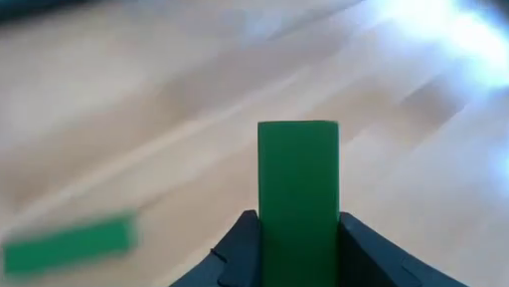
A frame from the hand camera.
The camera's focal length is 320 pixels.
Is the green block near x=72, y=245's width under 1.2 cm? Yes or no? Answer: No.
depth of the green block near x=72, y=245 Answer: 21.8 cm.
